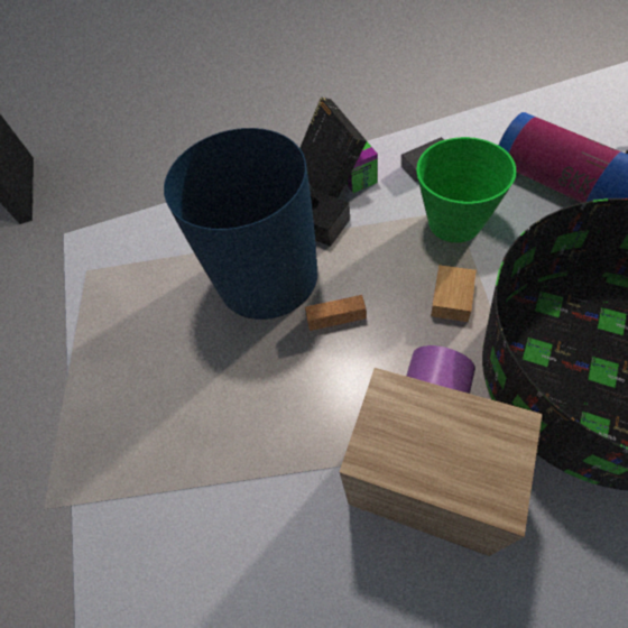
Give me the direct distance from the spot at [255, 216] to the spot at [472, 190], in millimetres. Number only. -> 240
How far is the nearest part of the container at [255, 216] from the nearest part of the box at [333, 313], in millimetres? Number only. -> 14
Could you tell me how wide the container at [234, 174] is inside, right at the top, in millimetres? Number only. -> 120
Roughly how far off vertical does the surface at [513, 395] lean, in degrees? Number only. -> 4
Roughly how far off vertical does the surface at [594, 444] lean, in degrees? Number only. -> 4
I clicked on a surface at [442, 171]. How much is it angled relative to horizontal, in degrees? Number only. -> 77
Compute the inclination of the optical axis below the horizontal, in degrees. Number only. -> 57
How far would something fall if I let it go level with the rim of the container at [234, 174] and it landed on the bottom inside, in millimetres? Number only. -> 141
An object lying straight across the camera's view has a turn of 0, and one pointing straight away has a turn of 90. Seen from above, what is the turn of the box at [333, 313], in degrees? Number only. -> 10
